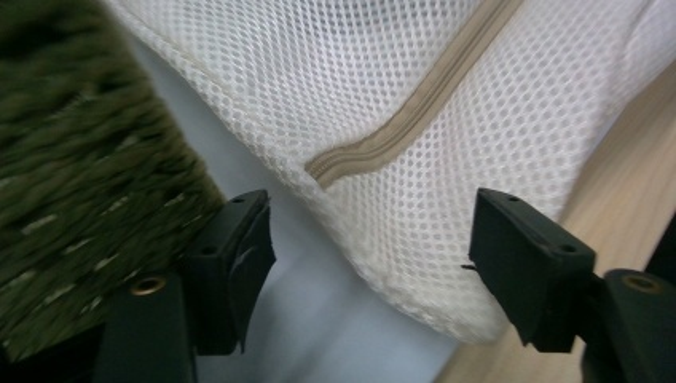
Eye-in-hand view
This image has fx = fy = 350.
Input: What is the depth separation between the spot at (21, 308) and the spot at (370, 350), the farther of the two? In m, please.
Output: 0.043 m
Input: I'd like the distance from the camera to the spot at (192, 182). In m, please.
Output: 0.079 m
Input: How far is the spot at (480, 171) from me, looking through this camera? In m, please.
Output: 0.126 m
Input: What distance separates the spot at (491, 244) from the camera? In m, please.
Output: 0.086 m
